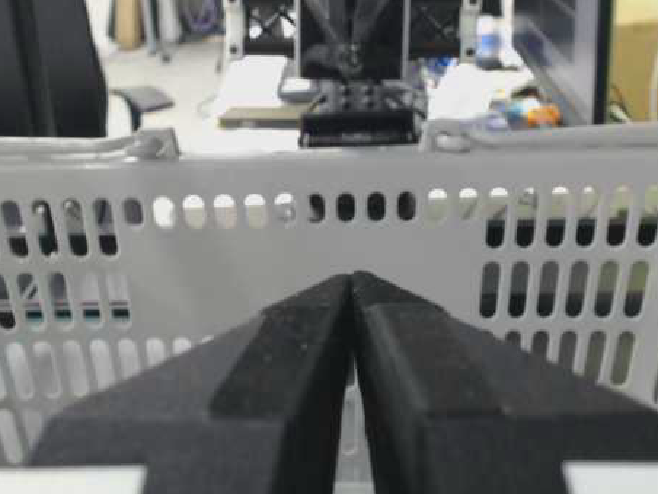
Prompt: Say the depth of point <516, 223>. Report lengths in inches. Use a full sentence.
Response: Point <516, 223> is at a depth of 16.6 in.

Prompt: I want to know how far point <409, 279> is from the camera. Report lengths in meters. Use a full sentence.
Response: Point <409, 279> sits 0.431 m from the camera.

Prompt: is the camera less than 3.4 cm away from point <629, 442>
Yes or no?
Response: No.

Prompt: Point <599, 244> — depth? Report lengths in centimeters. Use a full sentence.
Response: The distance from the camera to point <599, 244> is 42.6 cm.

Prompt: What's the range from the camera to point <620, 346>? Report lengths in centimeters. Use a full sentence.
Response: The estimated depth of point <620, 346> from the camera is 43.4 cm.

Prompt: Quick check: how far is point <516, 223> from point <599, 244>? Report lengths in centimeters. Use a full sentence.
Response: The direct distance between point <516, 223> and point <599, 244> works out to 4.0 cm.

